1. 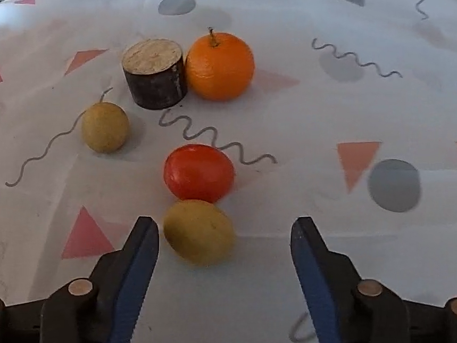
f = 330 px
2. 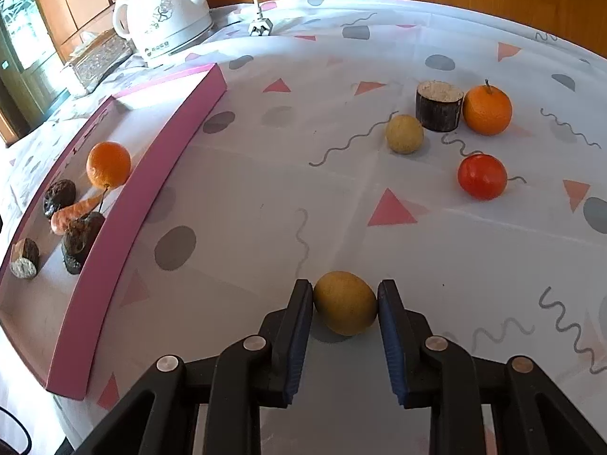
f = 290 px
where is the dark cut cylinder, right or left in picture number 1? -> Left
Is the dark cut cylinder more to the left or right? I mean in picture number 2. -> Right
